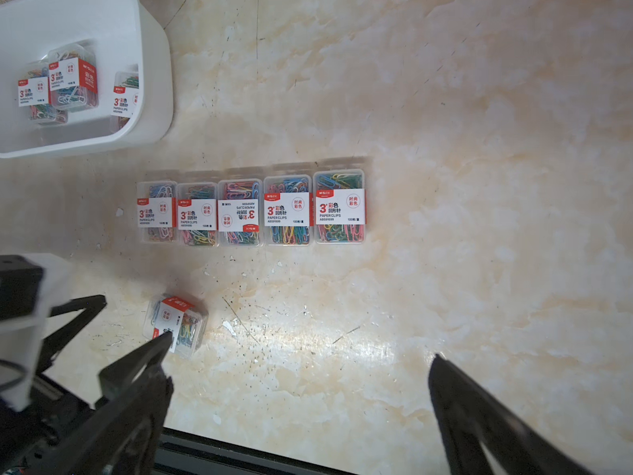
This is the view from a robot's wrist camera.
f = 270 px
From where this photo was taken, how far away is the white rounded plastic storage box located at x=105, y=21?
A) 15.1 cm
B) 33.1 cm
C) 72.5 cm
B)
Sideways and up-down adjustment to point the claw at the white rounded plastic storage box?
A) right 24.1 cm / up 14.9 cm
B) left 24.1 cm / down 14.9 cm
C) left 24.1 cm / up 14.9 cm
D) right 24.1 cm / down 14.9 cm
C)
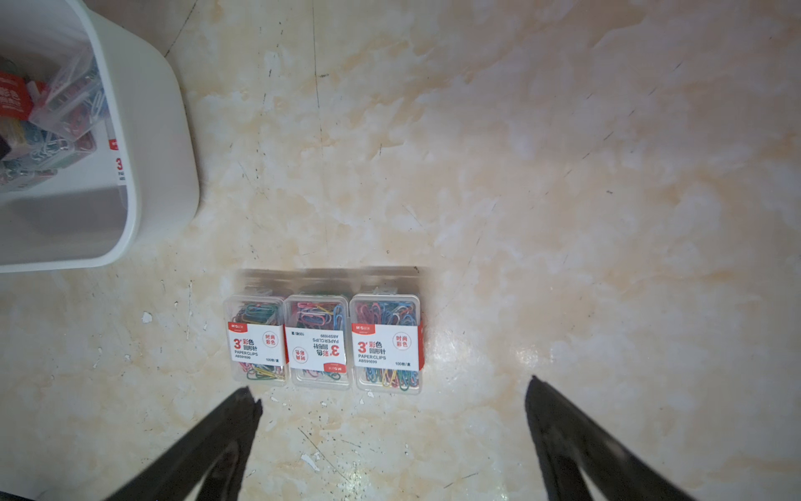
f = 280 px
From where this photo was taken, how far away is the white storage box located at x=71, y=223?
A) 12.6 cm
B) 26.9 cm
B)
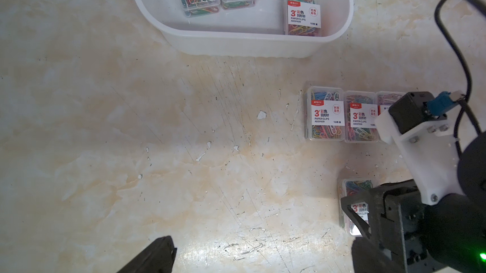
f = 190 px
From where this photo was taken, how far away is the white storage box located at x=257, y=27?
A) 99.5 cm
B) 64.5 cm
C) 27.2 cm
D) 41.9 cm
C)
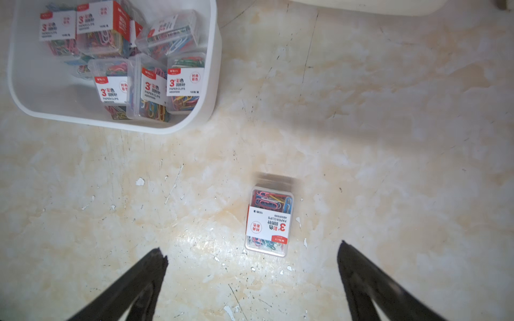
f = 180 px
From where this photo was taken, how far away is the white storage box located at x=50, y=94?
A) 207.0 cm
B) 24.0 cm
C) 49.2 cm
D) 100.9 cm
B)
